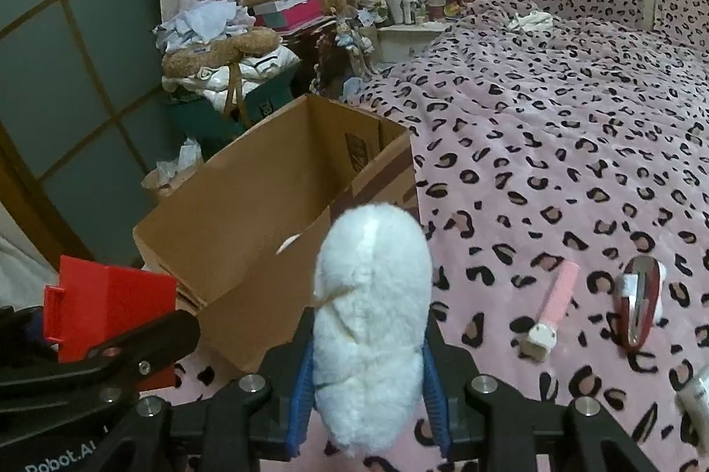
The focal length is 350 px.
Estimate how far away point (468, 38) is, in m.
0.947
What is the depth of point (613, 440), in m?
0.050
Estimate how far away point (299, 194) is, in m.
0.411
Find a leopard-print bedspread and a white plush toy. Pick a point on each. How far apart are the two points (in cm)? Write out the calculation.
Leopard-print bedspread: at (595, 144), depth ≈ 46.6 cm
White plush toy: at (374, 269), depth ≈ 8.1 cm
Difference across the image ≈ 39.5 cm
Depth difference = 46.6 − 8.1 = 38.5 cm
Total distance = √(difference across the image² + depth difference²) = √(39.5² + 38.5²) = 55.2 cm
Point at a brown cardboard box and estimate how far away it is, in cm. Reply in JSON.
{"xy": [318, 159], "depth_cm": 40.2}
